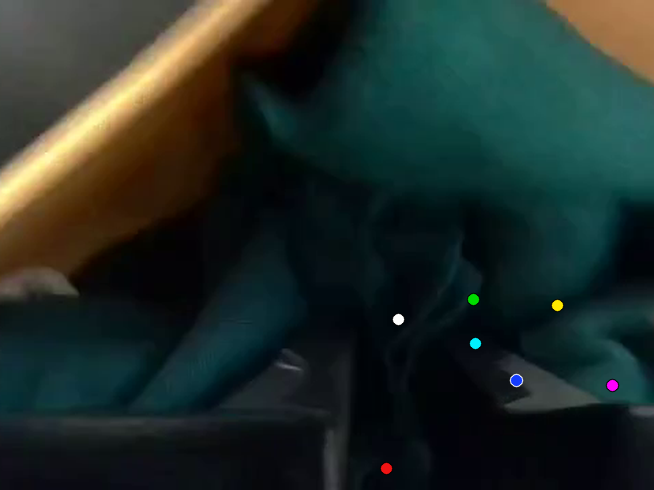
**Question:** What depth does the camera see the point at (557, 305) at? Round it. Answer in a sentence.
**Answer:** The point at (557, 305) lies at roughly 8 centimetres from the camera.

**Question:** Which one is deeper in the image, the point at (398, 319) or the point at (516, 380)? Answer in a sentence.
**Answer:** For the point at (516, 380) versus the point at (398, 319), the deeper object is the point at (398, 319).

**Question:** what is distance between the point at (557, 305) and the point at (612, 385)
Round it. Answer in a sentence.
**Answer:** The point at (557, 305) and the point at (612, 385) sit about 2 centimetres from each other.

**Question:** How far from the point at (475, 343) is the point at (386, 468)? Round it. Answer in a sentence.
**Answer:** distance from the point at (386, 468) to the point at (475, 343) is roughly 3 centimetres

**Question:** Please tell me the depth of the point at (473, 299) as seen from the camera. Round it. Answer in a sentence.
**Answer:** The camera is separated from the point at (473, 299) by 9 centimetres.

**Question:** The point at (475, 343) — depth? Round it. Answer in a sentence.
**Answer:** From the viewpoint of this photo, the point at (475, 343) is 8 centimetres away.

